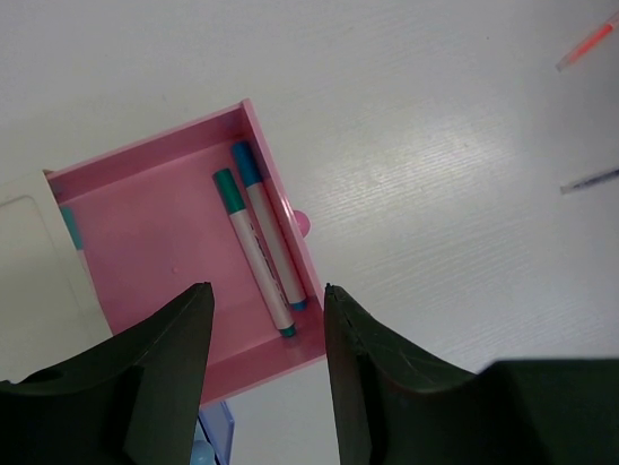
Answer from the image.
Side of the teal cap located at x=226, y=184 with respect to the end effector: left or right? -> That's left.
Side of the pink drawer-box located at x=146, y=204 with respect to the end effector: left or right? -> That's left.
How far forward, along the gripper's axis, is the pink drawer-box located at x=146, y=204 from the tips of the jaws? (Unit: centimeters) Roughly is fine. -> 13 centimeters.
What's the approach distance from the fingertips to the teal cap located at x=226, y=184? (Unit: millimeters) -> Around 138 millimeters to go.
